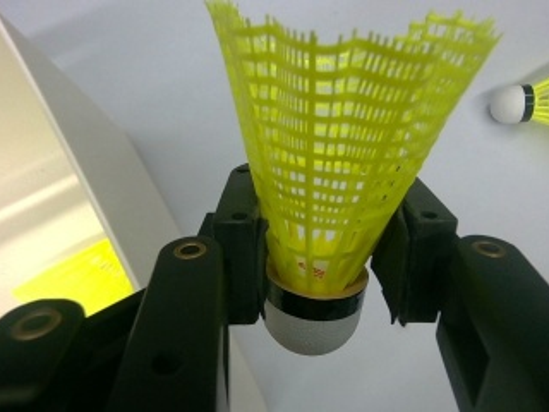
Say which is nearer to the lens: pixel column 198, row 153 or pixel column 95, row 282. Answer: pixel column 95, row 282
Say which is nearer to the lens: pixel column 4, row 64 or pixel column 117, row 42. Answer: pixel column 4, row 64
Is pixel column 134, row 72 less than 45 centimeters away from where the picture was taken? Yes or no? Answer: yes
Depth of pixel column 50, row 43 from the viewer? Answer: about 27.4 centimeters
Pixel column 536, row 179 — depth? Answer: about 27.0 centimeters
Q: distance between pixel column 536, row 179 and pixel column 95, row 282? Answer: about 31.5 centimeters
